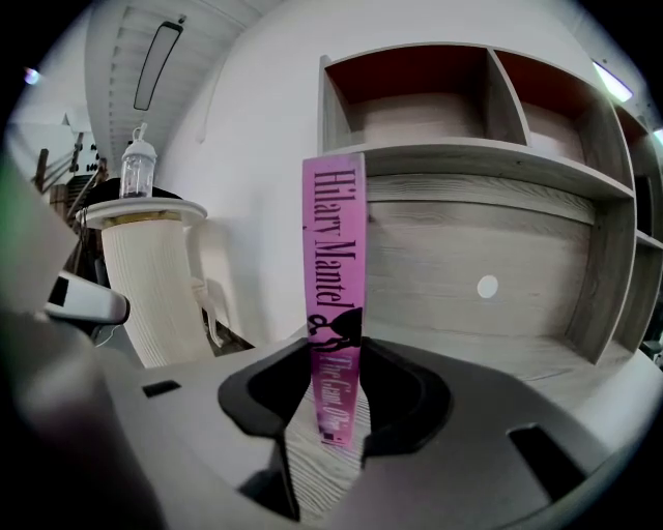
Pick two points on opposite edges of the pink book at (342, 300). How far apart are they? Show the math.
Real size ~ 3.3 cm
Edges: (306, 300), (364, 300)
Size in the image = 364 - 306 = 58 px
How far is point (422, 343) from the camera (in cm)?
27.4
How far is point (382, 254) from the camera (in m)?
0.34
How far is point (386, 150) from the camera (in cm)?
19.0
